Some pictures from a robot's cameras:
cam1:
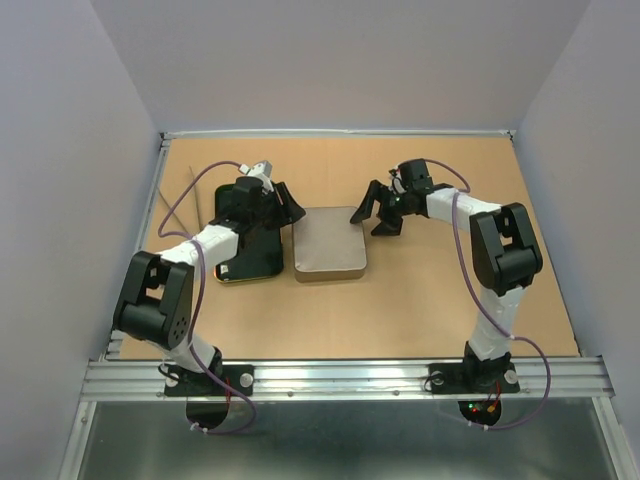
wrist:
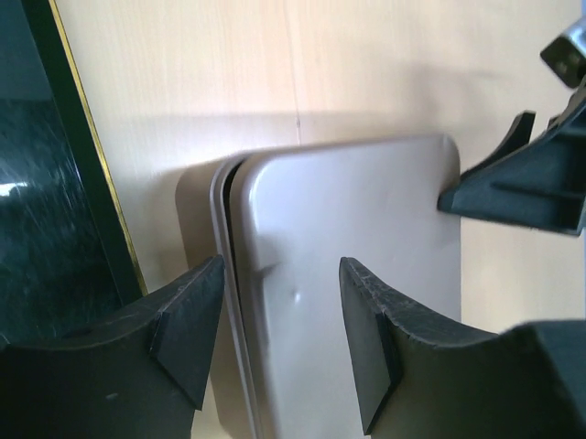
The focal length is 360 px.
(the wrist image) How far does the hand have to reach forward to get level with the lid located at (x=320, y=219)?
Roughly 3 cm.
